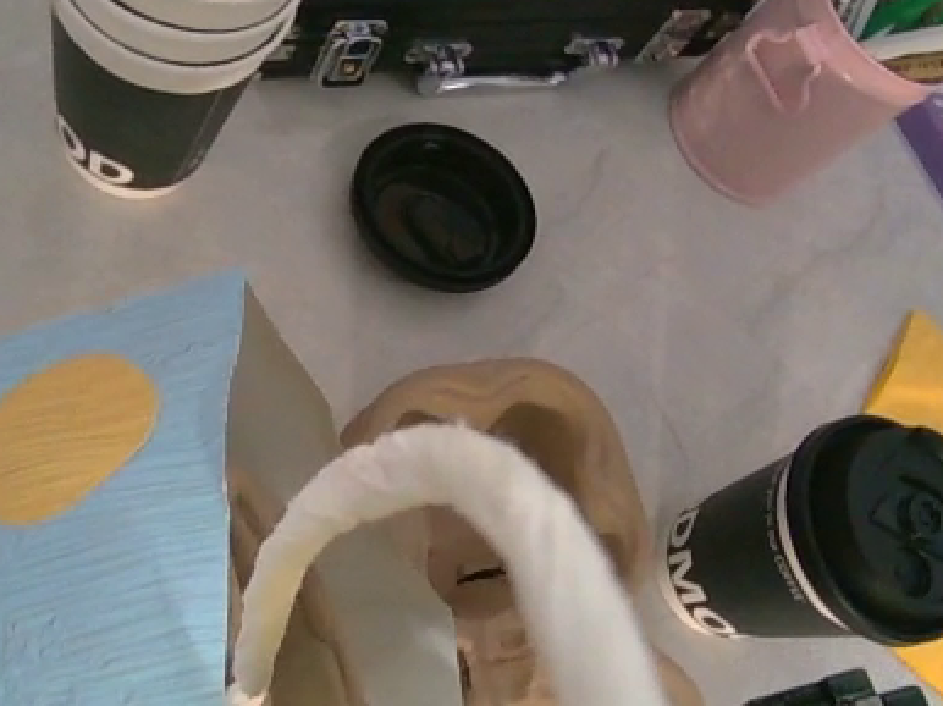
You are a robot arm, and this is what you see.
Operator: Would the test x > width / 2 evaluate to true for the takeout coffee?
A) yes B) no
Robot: A
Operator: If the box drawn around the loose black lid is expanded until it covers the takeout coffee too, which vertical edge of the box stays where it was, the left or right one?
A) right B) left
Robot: B
